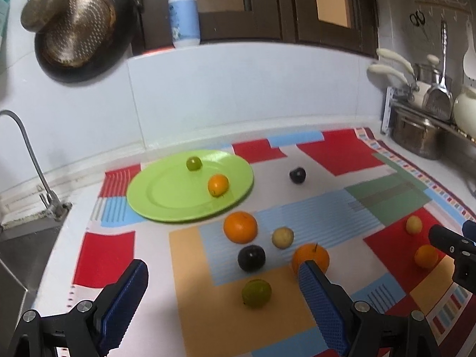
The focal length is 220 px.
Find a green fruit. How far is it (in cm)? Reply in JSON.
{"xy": [256, 293], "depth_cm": 18.8}
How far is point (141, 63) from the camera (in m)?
0.347
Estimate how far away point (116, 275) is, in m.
0.238
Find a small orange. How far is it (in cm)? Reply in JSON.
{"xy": [218, 184], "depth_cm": 33.0}
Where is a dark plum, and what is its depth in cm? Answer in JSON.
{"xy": [252, 258], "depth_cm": 22.2}
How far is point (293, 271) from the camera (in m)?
0.225
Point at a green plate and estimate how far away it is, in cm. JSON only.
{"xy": [161, 197], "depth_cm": 35.8}
